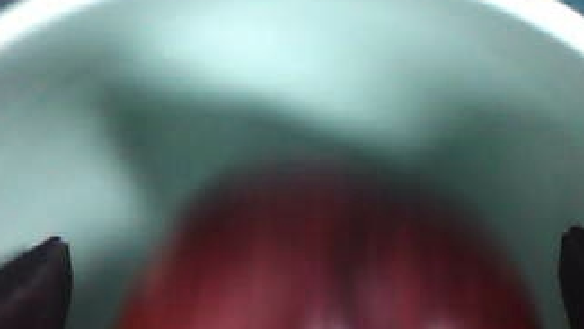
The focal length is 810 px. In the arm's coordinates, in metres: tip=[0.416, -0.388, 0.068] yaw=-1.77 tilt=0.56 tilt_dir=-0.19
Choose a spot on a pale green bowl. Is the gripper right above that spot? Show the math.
Pale green bowl: at (272, 51)
Spot straight below the gripper: (325, 256)
Offset right in the image ≈ -0.009 m
Offset up in the image ≈ 0.033 m
Image right, in the arm's axes = (cos(yaw), sin(yaw)) = (cos(-1.77), sin(-1.77)) = (-0.198, -0.980)
Image up, in the arm's axes = (-sin(yaw), cos(yaw)) = (0.980, -0.198)
Move = offset right × image right + offset up × image up = -0.009 × (-0.198, -0.980) + 0.033 × (0.980, -0.198) = (0.034, 0.002) m
Goal = tip + move = (0.416, -0.388) + (0.034, 0.002) = (0.450, -0.386) m
Length of the move = √(0.034² + 0.002²) = 0.034 m
Lined up (within 0.02 m)? 0.034 ≥ 0.02, so no
